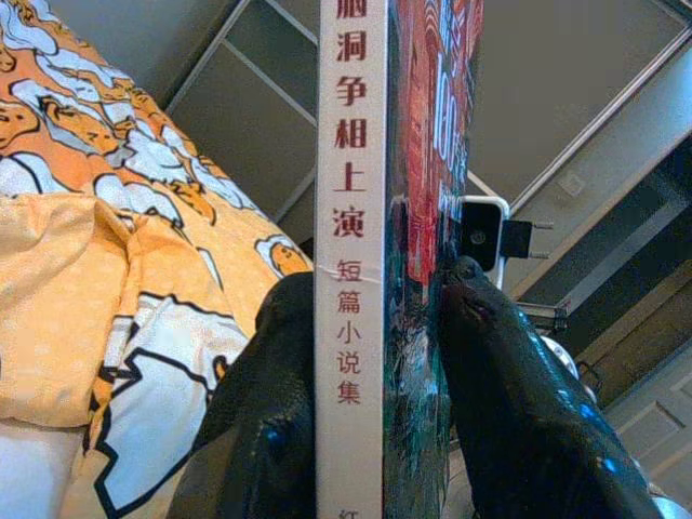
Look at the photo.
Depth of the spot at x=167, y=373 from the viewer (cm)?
37.0 cm

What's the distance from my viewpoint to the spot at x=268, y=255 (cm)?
81.9 cm

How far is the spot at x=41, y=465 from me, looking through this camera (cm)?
29.6 cm

